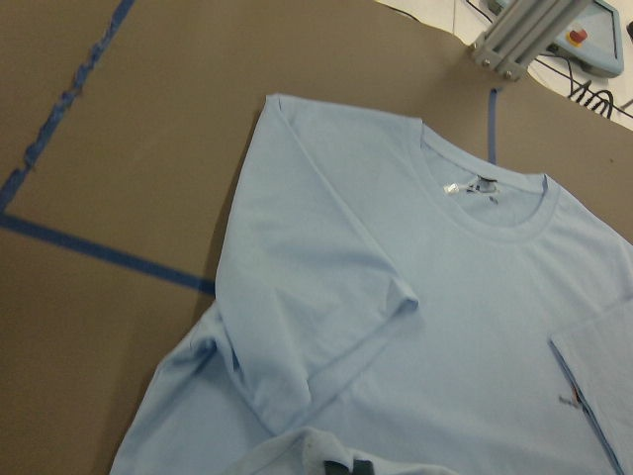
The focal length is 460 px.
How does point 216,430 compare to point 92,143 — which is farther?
point 92,143

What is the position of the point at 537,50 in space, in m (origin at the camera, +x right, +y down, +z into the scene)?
(0.256, -0.220, 0.533)

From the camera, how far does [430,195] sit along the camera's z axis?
1.486ft

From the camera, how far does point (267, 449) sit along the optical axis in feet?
0.857

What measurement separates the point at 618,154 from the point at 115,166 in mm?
609

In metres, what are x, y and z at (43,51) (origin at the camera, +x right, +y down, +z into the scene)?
(-0.221, -0.152, 0.369)

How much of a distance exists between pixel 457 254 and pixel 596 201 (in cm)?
23.7

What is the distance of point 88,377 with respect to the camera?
286mm

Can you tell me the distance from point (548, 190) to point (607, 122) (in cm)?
20.9

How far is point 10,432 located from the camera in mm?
260

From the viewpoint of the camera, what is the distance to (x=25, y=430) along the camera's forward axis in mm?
263

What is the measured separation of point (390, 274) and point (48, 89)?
0.311 meters

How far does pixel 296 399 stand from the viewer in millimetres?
324

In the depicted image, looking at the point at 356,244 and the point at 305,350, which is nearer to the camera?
the point at 305,350

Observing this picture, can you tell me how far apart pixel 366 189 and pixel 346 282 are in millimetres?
98

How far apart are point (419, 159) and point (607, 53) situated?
66.5cm

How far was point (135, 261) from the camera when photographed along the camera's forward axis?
0.325 meters

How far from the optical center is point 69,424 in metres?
0.272

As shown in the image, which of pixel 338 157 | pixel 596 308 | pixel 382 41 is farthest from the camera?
pixel 382 41

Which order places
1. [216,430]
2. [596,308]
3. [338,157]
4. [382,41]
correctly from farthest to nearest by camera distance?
[382,41], [596,308], [338,157], [216,430]

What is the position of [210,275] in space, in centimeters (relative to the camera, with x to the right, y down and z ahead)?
(-7.9, 2.6, 34.0)

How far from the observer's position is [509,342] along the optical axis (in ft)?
1.347

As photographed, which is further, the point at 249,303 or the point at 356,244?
the point at 356,244
